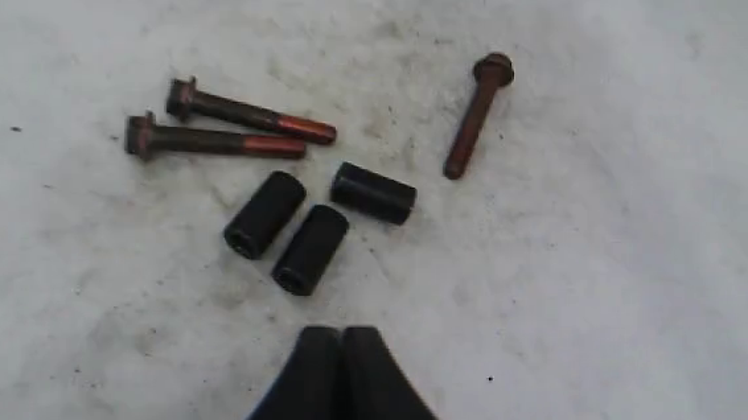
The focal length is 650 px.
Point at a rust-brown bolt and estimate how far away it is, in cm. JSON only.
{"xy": [147, 139], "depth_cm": 25.2}
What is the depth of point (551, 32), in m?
0.364
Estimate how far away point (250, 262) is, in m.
0.253
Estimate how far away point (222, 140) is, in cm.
26.6
